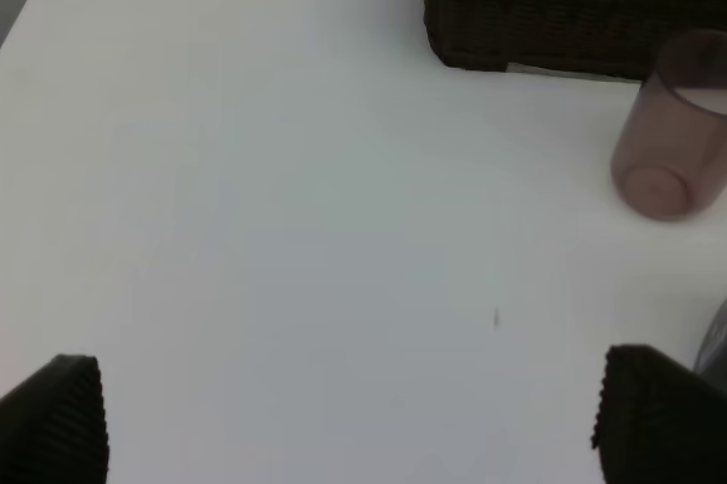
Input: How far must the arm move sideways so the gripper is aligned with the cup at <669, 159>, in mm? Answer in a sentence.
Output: The lateral move that lines the hand up with the cup at <669, 159> is 183 mm to the right.
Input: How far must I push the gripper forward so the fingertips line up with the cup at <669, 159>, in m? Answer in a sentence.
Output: For the fingertips to be even with the cup at <669, 159>, the arm must advance 0.29 m.
